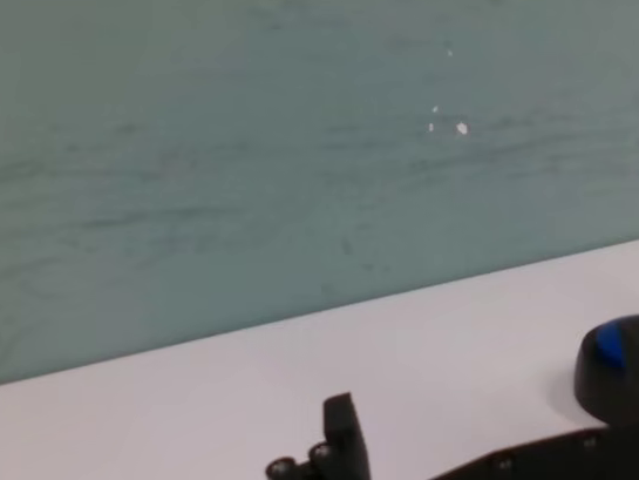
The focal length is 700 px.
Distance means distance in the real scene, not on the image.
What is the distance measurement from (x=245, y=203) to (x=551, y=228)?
0.263 meters

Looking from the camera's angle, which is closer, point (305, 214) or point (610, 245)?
point (305, 214)

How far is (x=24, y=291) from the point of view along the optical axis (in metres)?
0.496

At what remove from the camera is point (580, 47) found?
56.4 centimetres

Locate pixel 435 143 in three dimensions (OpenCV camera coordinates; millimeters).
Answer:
(91, -75, 550)

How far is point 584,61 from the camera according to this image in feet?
1.863

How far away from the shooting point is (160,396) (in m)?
0.454

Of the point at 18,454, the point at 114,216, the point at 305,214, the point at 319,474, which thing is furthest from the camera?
the point at 305,214

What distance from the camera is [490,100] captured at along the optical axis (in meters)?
0.554

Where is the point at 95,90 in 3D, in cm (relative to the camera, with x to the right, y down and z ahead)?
(-14.9, -9.9, 47.7)

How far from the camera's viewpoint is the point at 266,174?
52.1 centimetres

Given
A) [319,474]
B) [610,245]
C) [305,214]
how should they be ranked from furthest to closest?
[610,245]
[305,214]
[319,474]

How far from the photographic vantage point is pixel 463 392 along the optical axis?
0.404m

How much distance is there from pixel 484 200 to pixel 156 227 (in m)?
0.261

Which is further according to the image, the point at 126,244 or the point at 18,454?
the point at 126,244

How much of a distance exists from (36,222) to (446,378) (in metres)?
0.292

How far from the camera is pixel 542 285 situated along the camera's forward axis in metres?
0.546

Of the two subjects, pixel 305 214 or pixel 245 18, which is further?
pixel 305 214

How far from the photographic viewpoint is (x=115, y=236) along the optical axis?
50.3cm

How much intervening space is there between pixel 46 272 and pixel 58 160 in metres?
0.079

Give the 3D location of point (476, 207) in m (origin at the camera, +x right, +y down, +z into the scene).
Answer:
(0.128, -0.027, 0.573)

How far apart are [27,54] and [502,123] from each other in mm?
348

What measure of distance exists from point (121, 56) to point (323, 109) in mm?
144
